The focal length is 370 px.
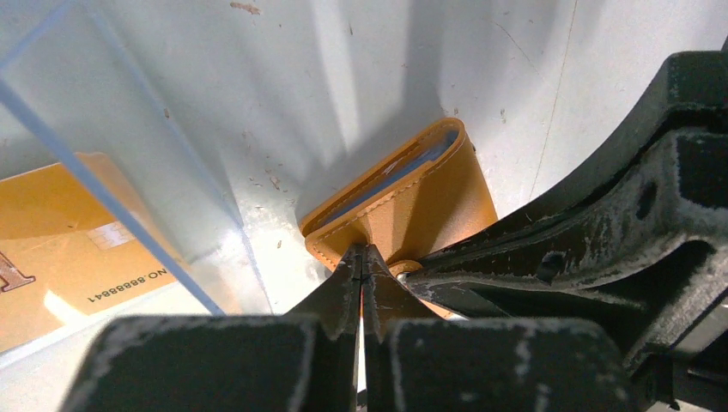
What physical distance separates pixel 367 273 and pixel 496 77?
0.09 metres

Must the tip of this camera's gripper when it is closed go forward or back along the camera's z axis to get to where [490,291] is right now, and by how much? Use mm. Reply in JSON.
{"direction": "back", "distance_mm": 20}

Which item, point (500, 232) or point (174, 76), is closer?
point (174, 76)

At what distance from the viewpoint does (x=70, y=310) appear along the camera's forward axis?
12.0cm

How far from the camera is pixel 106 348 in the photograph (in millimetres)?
32

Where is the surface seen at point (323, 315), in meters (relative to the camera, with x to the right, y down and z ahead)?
(-0.009, 0.023, 0.079)

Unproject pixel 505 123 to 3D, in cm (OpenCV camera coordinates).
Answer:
(6.1, -3.6, 16.1)

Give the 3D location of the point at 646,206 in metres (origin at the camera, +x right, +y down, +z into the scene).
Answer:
(0.052, 0.000, 0.068)

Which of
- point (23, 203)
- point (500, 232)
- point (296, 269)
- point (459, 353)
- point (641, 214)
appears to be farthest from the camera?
point (296, 269)

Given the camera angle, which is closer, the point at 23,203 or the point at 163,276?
the point at 23,203

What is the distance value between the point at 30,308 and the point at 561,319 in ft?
0.48

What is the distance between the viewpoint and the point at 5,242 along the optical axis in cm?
9.9

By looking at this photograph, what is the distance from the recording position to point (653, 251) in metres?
0.06

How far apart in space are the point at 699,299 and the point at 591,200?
36 mm

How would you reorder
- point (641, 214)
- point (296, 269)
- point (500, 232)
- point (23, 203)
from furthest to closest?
1. point (296, 269)
2. point (500, 232)
3. point (23, 203)
4. point (641, 214)

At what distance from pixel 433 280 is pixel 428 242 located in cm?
1.9

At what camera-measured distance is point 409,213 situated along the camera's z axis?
145mm

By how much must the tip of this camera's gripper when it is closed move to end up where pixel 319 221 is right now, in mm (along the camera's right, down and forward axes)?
(-17, -13, -5)

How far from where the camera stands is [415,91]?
13.2cm

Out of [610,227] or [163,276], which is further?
[163,276]

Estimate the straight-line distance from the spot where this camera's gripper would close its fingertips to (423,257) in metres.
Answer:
0.03

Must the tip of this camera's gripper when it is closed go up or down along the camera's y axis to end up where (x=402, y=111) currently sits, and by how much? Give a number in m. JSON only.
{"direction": "up", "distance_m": 0.054}

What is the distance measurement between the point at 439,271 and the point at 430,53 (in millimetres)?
80

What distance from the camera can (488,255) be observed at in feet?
0.41

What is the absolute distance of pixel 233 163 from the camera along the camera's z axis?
11.9 centimetres

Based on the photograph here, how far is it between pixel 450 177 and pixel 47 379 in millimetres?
168

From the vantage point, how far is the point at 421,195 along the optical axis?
0.14m
